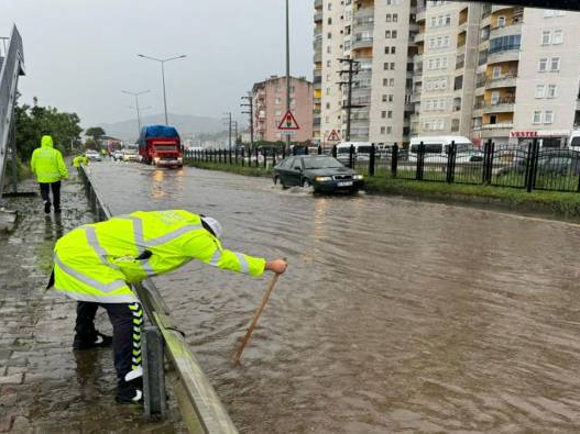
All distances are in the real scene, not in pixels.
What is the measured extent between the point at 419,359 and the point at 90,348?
2.67 metres

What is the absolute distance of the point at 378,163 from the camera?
723 inches

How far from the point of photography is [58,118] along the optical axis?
184ft

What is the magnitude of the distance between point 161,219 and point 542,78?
5268 centimetres

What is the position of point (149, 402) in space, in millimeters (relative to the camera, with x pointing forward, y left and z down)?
(2770, 808, 1066)

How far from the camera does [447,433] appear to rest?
3.00 metres

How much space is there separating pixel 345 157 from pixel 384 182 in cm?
424

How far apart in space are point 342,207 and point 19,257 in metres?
8.06

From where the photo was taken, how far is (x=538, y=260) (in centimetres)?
694

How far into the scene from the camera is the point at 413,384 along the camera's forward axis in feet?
11.7

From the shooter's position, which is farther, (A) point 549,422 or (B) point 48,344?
(B) point 48,344

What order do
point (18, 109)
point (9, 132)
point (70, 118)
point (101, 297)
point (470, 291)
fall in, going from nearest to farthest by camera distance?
point (101, 297), point (470, 291), point (9, 132), point (18, 109), point (70, 118)

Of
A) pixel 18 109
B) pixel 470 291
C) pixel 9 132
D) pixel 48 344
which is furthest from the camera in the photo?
pixel 18 109

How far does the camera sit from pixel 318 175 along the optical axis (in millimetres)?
15487

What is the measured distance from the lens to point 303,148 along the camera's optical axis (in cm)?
2365

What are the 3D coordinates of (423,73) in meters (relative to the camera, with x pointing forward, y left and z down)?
(60.69, -16.48, -17.86)

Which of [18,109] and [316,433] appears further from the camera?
[18,109]

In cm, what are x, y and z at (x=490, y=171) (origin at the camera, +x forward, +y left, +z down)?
(1440, -586, -132)

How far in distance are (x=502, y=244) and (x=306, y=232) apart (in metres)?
3.38

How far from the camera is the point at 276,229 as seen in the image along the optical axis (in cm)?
969

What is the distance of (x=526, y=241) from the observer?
8340 mm

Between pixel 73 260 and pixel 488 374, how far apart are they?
10.0 feet

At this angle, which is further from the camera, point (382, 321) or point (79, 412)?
point (382, 321)
